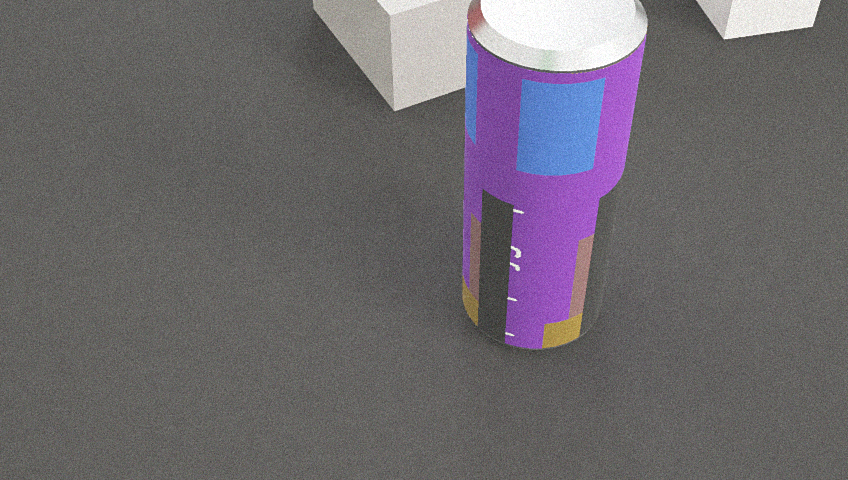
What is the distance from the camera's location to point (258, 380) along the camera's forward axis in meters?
0.377

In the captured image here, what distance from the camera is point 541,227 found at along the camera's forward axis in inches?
13.14

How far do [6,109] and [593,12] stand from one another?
30.8 centimetres

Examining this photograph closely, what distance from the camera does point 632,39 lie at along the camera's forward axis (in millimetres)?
296

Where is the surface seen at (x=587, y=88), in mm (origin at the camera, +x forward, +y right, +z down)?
(294, 46, -43)

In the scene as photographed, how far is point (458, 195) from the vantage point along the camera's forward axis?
17.43 inches

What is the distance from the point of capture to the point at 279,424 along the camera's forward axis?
0.364m

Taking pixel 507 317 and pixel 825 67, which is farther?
pixel 825 67

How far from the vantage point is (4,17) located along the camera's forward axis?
540 millimetres

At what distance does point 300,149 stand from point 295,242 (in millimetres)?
57

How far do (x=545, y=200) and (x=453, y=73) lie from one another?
0.174m

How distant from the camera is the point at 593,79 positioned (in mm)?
293

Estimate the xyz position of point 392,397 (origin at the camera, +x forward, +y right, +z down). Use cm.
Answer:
(37.1, -1.1, 5.6)

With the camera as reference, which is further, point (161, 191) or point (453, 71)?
point (453, 71)

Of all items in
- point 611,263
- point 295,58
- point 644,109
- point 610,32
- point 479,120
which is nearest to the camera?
point 610,32

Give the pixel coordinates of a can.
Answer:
[545, 161]

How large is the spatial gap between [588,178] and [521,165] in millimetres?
22

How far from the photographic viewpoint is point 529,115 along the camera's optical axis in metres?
0.302
